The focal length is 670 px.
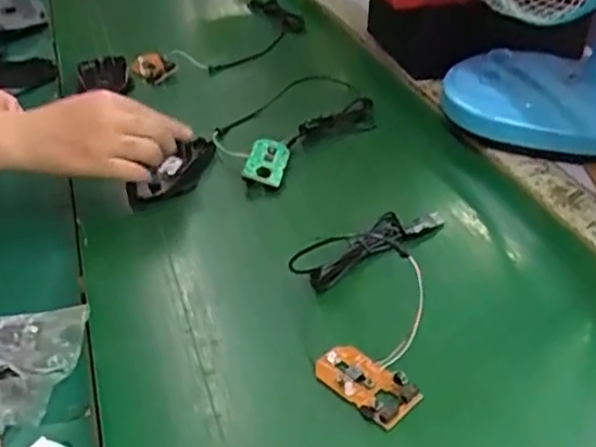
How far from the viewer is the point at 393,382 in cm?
43.1

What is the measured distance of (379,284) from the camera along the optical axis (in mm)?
574

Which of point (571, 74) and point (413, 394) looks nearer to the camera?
point (413, 394)

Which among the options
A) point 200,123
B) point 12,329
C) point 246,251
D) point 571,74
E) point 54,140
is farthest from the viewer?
point 200,123

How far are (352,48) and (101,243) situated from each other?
0.616 m

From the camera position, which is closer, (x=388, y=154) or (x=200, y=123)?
(x=388, y=154)

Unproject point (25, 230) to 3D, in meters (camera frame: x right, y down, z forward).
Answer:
(-0.237, 0.006, 0.587)

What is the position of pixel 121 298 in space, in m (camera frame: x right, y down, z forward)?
(-0.156, 0.066, 0.592)

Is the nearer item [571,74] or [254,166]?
[254,166]

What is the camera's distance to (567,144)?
2.147 feet

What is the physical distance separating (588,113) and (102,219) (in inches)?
19.09

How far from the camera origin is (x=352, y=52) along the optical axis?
1.070 metres

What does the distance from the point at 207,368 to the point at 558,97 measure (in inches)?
18.33

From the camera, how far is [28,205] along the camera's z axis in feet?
1.956

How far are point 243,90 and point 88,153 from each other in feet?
1.218

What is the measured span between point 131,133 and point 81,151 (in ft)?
0.141

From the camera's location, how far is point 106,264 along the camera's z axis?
585 millimetres

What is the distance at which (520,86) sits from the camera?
697 mm

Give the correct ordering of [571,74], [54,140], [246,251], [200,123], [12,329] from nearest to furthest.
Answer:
1. [12,329]
2. [54,140]
3. [246,251]
4. [571,74]
5. [200,123]

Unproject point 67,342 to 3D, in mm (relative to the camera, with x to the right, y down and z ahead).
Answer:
(-155, 80, 453)

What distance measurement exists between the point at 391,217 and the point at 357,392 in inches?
7.22

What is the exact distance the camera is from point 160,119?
0.585 m

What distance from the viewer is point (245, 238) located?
2.052 feet
